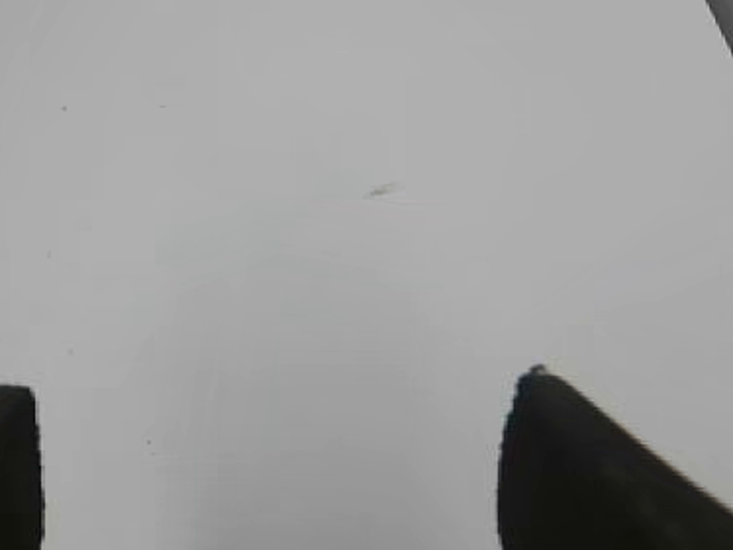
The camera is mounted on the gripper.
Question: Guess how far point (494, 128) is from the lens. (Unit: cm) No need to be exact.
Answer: around 27 centimetres

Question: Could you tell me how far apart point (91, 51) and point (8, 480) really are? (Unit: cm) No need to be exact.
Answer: around 20 centimetres

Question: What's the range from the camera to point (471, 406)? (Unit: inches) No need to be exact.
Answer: around 9 inches

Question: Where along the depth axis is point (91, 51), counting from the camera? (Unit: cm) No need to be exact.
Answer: around 28 centimetres

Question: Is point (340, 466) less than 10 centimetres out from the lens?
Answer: no

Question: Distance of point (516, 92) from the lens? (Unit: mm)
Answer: around 280 millimetres

